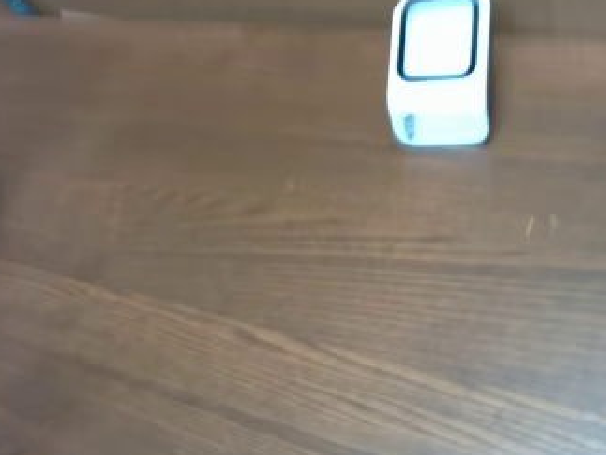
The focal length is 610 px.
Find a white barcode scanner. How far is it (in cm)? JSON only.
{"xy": [437, 97], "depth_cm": 53.0}
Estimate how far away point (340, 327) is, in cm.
51.0
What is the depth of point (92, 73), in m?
0.788
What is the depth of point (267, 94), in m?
0.679
